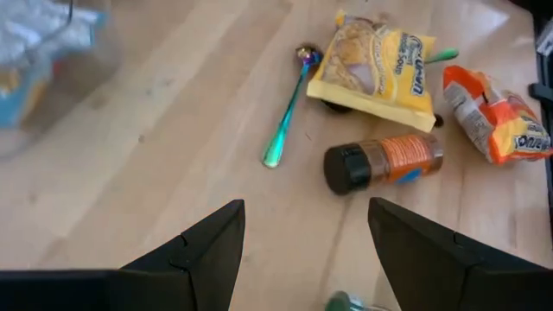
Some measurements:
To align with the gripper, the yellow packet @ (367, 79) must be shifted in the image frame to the left.
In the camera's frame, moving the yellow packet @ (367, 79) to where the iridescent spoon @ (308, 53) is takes 5.2cm left, 4.4cm up and 5.0cm forward.
